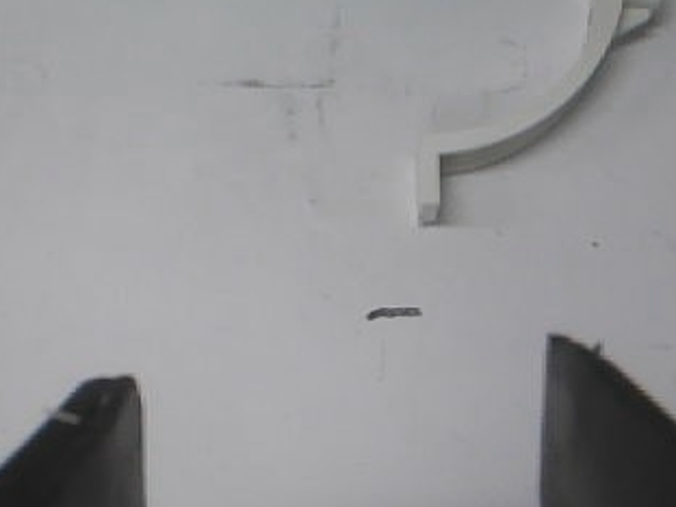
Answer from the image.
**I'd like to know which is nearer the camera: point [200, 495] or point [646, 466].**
point [646, 466]

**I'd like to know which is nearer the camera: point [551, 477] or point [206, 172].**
point [551, 477]

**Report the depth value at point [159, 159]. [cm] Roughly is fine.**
32

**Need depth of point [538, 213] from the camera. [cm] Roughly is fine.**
32

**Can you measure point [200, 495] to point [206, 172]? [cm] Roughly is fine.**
9

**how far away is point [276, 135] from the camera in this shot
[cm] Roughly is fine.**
32

